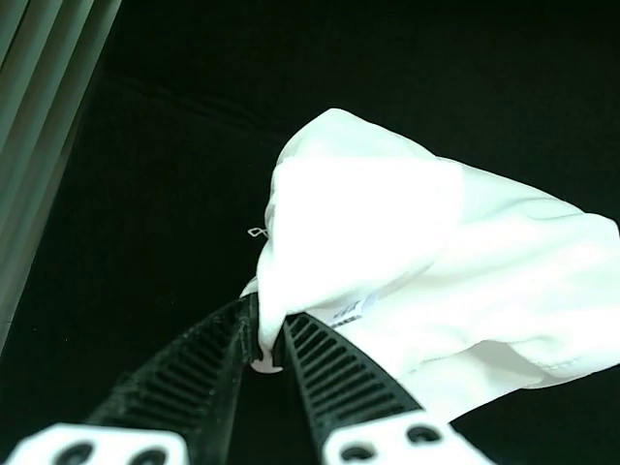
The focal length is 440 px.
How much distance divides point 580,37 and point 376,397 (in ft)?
0.743

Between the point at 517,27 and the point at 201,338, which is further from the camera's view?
the point at 517,27

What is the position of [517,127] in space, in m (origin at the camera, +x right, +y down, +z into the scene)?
(0.113, -0.052, 0.230)

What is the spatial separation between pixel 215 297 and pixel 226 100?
12.6 cm

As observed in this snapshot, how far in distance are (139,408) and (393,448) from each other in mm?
47

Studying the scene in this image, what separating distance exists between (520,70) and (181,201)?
210mm

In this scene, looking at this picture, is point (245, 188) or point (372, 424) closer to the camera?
point (372, 424)

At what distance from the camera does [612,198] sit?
0.216 meters

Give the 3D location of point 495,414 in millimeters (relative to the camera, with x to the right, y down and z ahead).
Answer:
(108, 104, 245)

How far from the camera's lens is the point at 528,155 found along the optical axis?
0.228 m

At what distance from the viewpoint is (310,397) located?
89 mm

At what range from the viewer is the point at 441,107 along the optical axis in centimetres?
24.3

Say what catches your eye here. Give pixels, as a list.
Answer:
- white shirt (387, 243)

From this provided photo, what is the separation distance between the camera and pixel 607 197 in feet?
0.709

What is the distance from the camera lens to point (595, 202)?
8.58 inches

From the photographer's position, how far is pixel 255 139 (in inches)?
10.83

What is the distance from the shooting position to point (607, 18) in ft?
0.721
